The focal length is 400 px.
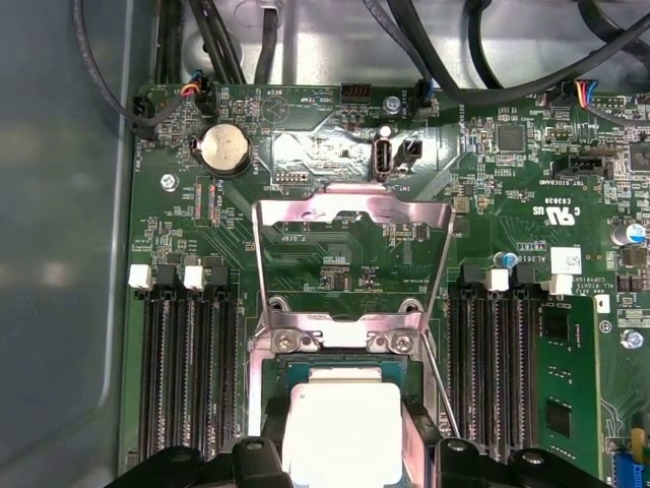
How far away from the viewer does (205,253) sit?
0.551 feet

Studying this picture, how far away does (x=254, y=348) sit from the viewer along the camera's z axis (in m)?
0.162

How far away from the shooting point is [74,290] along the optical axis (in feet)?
0.447

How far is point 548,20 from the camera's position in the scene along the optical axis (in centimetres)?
19.2

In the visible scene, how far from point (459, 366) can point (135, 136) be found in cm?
16.6

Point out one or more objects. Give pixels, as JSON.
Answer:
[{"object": "cpu cover", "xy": [350, 209]}]

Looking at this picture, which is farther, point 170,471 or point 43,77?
point 43,77

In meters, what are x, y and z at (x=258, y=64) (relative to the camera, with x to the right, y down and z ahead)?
(-0.031, -0.087, 0.190)

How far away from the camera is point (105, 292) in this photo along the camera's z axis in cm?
15.6

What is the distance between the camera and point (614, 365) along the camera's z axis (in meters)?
0.166

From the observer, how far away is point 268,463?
95mm

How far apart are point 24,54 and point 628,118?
22.7 cm

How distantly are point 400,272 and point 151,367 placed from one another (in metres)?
0.108

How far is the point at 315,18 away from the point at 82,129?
11.8 cm

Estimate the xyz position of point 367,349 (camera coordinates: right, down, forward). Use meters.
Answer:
(0.017, 0.040, 0.160)

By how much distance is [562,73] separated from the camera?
16.5cm

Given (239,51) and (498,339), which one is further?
(239,51)

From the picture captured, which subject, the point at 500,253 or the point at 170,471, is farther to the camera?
the point at 500,253
